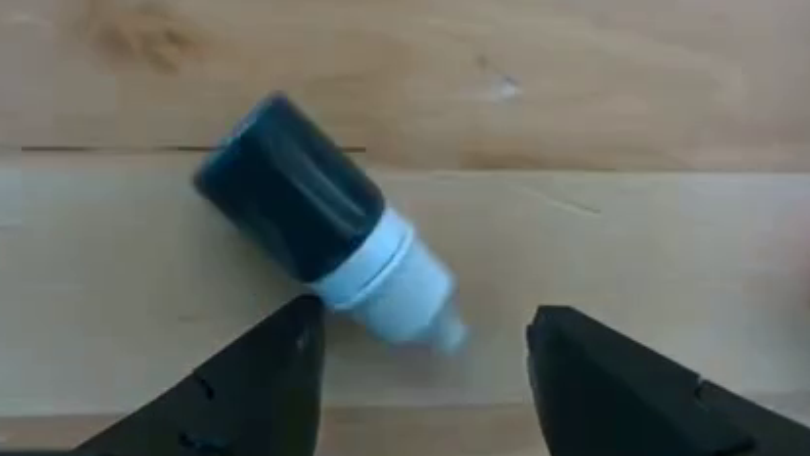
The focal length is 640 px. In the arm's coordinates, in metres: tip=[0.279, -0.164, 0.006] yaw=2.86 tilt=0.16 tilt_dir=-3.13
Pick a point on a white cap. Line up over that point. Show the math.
White cap: at (394, 286)
Where the gripper would land: (429, 323)
Offset right in the image ≈ -0.008 m
Offset up in the image ≈ 0.010 m
Image right, in the arm's axes = (cos(yaw), sin(yaw)) = (cos(2.86), sin(2.86)) = (-0.961, 0.278)
Image up, in the arm's axes = (-sin(yaw), cos(yaw)) = (-0.278, -0.961)
Move = offset right * image right + offset up * image up = -0.008 * (-0.961, 0.278) + 0.010 * (-0.278, -0.961) = (0.005, -0.012) m
New position = tip + move = (0.279, -0.164) + (0.005, -0.012) = (0.284, -0.176) m
Distance to move = sqrt(0.005^2 + (-0.012)^2) = 0.013 m
Lined up already (within 0.02 m)? 0.013 < 0.02, so yes
